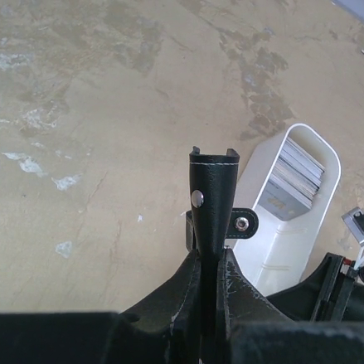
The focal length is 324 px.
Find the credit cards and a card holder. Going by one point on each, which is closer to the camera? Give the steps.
Credit cards: at (299, 177), depth: about 42.5 cm
Card holder: at (212, 195), depth: about 11.8 cm
Depths: 11.8 < 42.5
Closer: card holder
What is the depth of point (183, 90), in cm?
42.7
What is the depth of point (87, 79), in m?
0.367
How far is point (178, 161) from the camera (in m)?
0.410
